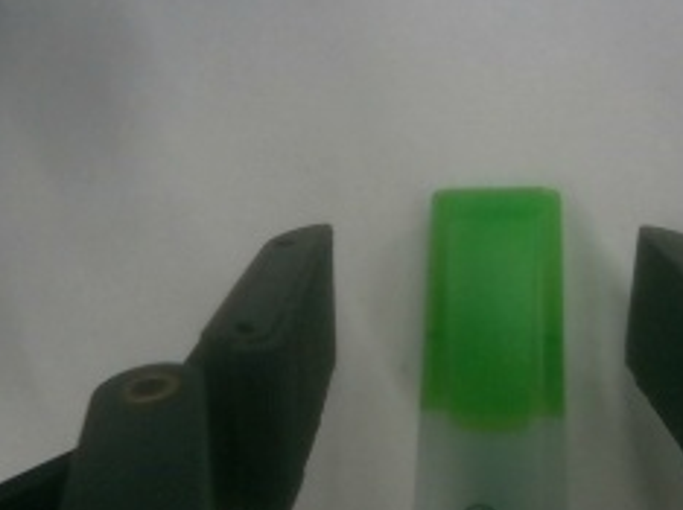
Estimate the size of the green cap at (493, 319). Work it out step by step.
True span ≈ 4.2 cm
Opposite edges: (493, 190), (493, 426)
Span in the image = 426 − 190 = 236 px
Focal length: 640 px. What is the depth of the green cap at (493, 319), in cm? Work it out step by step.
Distance = focal length × true span ÷ span in the image = 640 × 4.2 ÷ 236 = 11.4 cm
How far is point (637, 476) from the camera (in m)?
0.112
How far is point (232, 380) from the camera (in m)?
0.067
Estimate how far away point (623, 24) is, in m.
0.138
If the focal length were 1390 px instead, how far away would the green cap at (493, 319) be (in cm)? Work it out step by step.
Distance = focal length × true span ÷ span in the image = 1390 × 4.2 ÷ 236 = 24.7 cm
